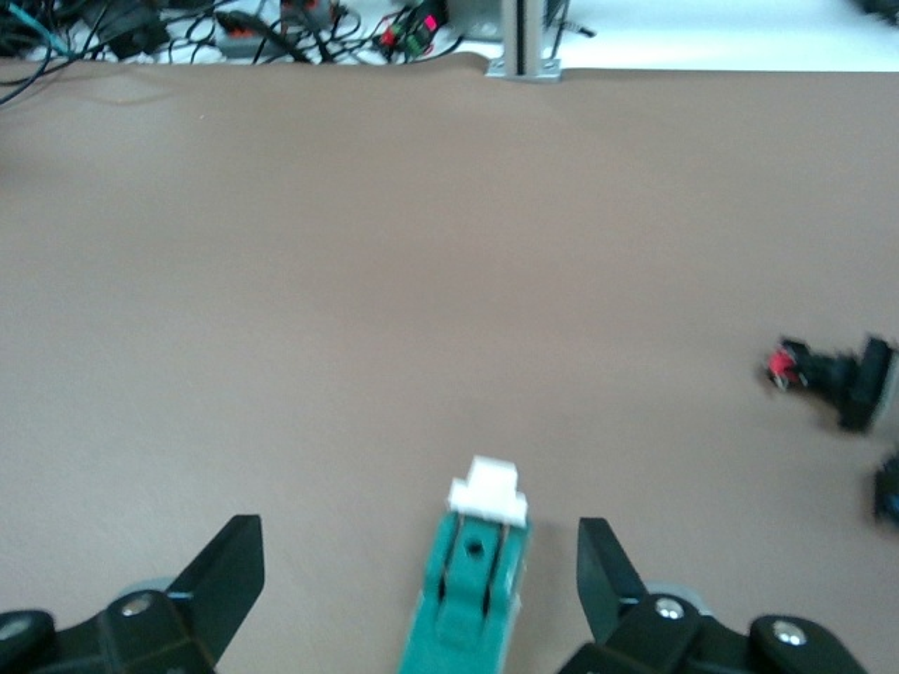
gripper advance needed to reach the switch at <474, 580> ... 7.9 cm
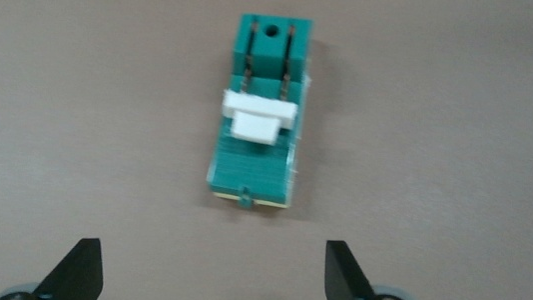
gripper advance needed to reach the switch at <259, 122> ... 4.2 cm
